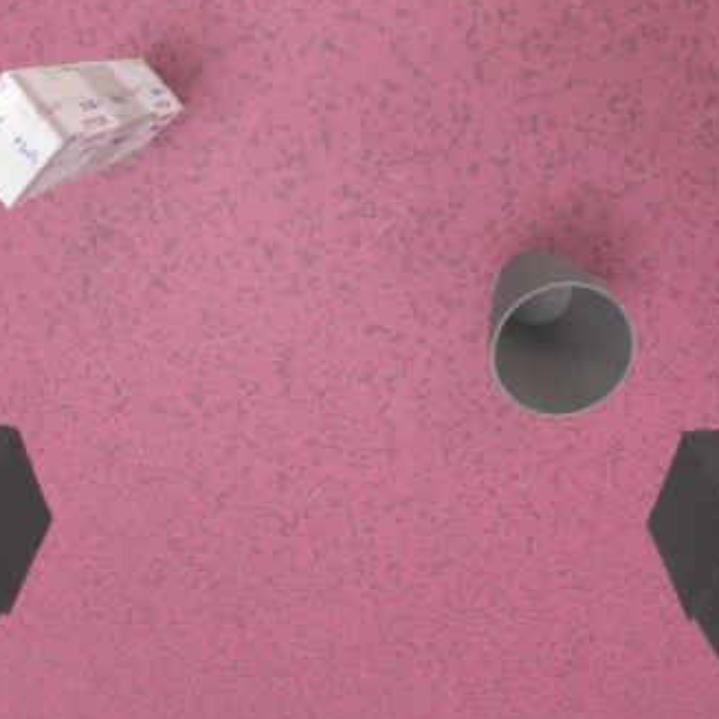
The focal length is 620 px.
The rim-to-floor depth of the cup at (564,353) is 2 in.
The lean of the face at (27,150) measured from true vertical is 90 deg.
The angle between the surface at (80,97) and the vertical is 0 deg.
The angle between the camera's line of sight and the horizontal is 62 deg.
